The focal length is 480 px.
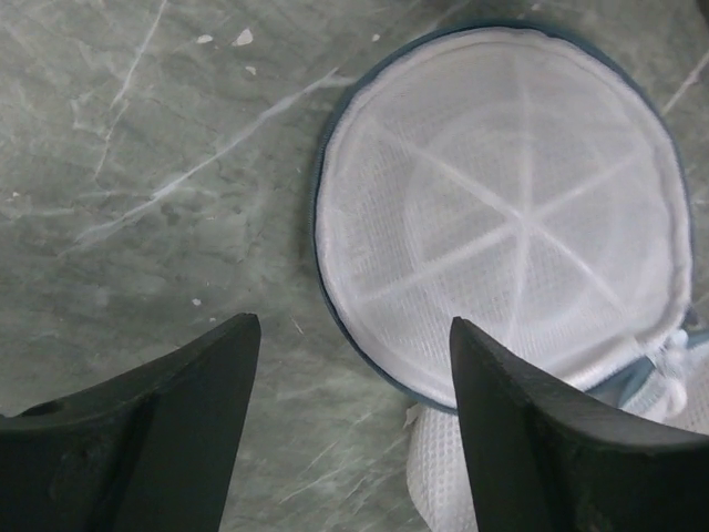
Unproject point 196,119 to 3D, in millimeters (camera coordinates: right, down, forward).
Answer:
(-55, -52, 170)

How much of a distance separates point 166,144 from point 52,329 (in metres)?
0.082

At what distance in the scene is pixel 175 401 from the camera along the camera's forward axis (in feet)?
0.296

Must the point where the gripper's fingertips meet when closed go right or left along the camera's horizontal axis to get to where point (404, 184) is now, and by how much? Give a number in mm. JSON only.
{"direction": "right", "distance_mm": 20}

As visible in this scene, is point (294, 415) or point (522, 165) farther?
point (294, 415)

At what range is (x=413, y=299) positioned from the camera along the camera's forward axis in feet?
0.599

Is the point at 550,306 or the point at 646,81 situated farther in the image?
the point at 646,81

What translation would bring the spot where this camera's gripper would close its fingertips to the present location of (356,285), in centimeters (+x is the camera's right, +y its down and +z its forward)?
(0.1, -1.1, 3.2)

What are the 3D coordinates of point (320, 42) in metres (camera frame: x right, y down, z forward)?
(-0.012, -0.082, 0.176)

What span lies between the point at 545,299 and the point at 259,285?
11.8cm

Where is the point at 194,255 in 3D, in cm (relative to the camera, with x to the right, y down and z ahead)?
(-6.3, -0.4, 19.0)

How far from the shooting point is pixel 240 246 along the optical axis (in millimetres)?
196

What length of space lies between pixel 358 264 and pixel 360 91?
0.067 metres

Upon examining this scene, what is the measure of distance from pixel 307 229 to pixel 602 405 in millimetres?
143

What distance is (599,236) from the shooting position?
190 millimetres

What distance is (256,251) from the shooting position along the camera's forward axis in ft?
0.655

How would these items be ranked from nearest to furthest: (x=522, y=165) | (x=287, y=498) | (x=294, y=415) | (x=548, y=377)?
(x=548, y=377) → (x=522, y=165) → (x=294, y=415) → (x=287, y=498)

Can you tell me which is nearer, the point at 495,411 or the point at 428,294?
the point at 495,411

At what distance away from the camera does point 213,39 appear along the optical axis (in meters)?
0.162

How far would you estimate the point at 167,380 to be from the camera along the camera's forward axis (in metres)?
0.092

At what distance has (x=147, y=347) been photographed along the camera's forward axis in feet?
0.650

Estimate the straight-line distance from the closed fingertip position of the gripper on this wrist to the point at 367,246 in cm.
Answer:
4.2

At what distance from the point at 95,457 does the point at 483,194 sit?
5.99 inches

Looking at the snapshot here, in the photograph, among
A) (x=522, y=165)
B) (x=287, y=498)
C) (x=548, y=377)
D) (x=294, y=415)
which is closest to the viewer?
(x=548, y=377)

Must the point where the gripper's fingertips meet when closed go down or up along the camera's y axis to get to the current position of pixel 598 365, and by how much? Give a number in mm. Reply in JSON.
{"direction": "down", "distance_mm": 22}

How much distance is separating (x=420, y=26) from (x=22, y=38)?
134mm

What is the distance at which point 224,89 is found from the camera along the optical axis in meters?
0.170
